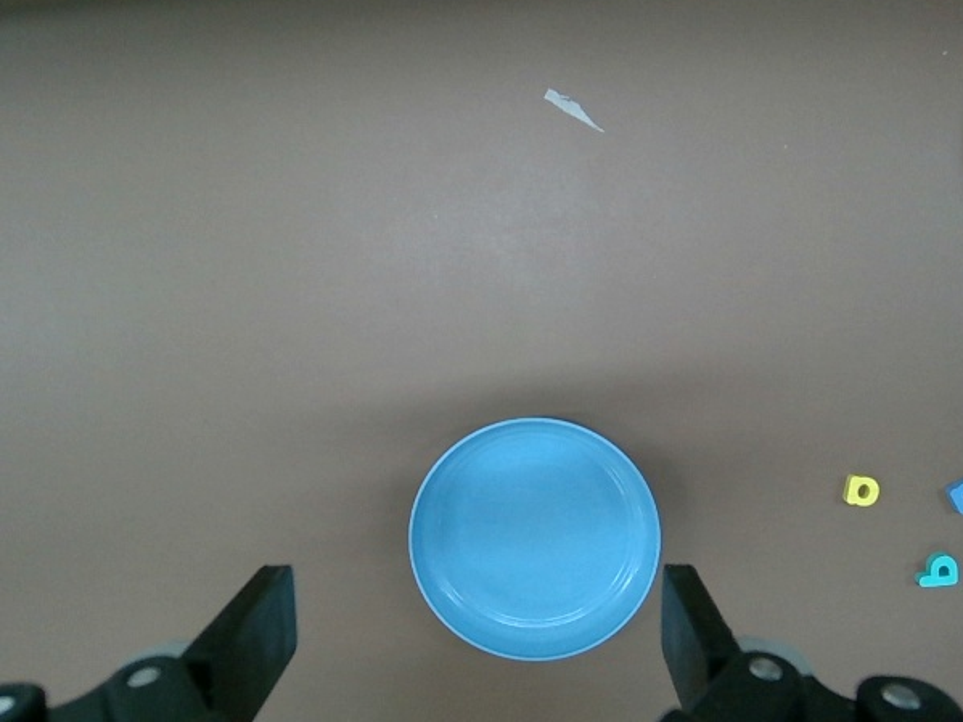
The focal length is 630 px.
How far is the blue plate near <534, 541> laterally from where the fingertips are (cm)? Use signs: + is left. -2.2
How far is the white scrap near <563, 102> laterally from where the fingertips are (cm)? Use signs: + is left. -4.4
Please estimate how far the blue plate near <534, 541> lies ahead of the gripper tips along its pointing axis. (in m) 0.332
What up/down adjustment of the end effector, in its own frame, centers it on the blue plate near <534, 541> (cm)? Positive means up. -12.8
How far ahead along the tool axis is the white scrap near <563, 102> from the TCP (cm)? 33.9
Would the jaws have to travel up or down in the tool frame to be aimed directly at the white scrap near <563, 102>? up
